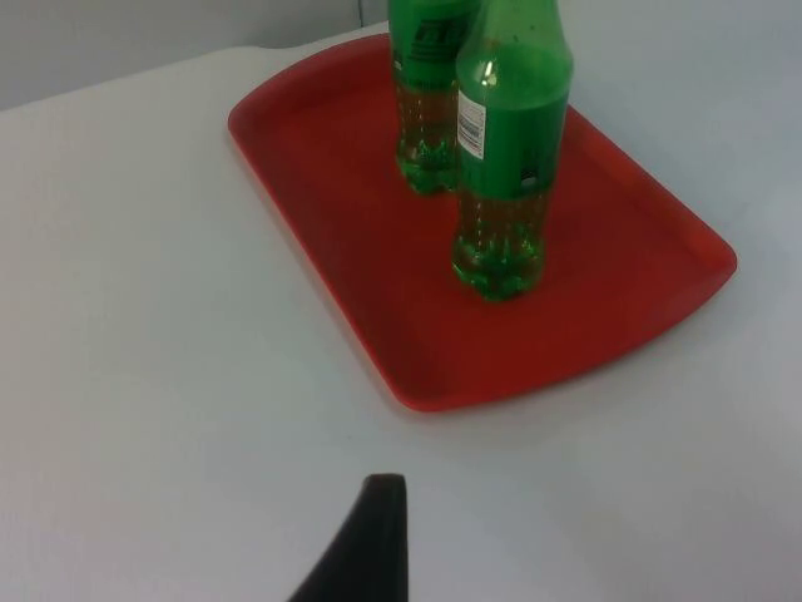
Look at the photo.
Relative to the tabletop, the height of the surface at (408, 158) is 29 millimetres.
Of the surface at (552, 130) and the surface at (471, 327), the surface at (552, 130) is higher.
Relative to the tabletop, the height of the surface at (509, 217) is 75 millimetres.
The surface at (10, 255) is 0 millimetres above the tabletop.
